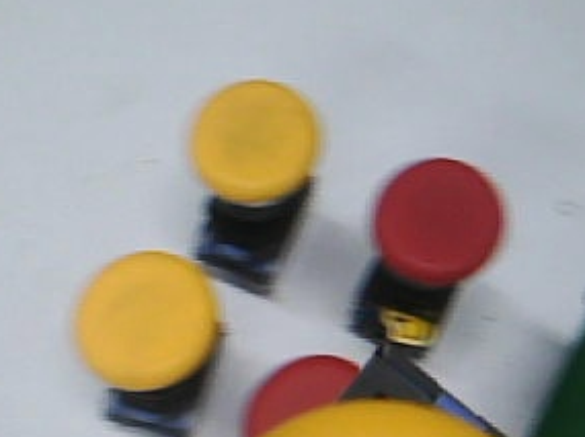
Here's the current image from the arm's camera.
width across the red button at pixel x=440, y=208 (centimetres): 3.4
